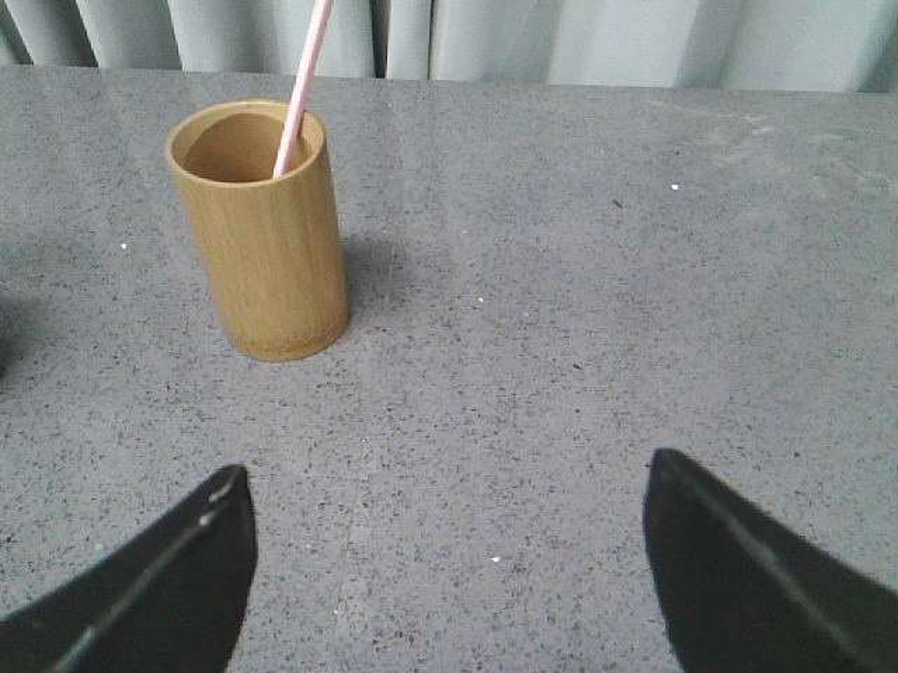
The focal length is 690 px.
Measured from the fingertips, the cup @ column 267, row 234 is 253 millimeters away.
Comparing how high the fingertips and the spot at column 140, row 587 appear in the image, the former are higher.
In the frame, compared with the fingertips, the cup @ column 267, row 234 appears higher.
